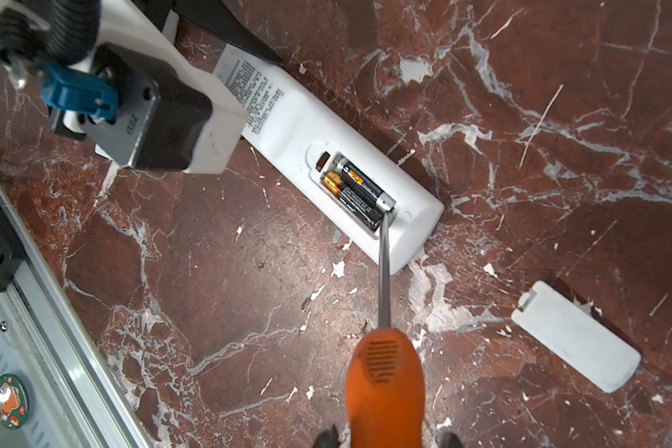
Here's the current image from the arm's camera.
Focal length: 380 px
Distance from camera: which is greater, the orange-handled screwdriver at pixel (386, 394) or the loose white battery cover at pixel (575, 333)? The loose white battery cover
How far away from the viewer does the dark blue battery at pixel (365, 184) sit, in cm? 21.4 cm
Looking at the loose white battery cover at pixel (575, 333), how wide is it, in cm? 2.5 cm
